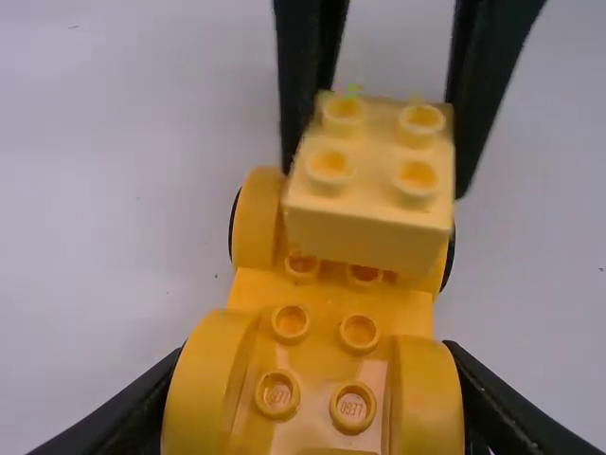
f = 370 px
The distance separating the orange-yellow wheeled plastic chassis from the fingertips is 0.02 metres.
The distance separating the round studs from the fingertips is 0.03 metres.
The distance separating the curved yellow fenders from the fingertips is 0.04 metres.
The distance separating the pale yellow four-stud plastic brick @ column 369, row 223 from the fingertips is 0.04 metres.
